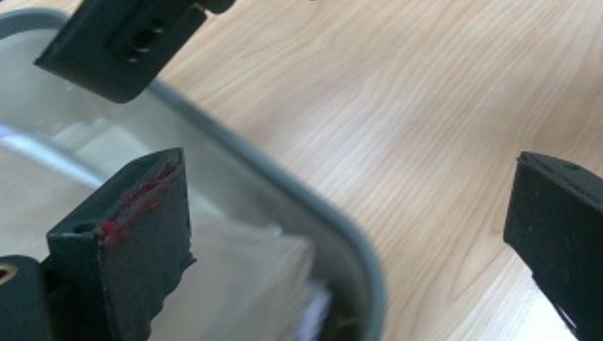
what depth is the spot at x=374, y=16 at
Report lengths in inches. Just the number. 14.0
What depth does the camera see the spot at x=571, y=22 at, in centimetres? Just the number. 33.5
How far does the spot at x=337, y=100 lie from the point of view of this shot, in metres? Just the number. 0.304
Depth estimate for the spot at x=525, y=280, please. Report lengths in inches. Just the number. 8.8
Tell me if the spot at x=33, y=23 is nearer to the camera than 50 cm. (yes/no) yes
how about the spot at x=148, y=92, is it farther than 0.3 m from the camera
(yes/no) no
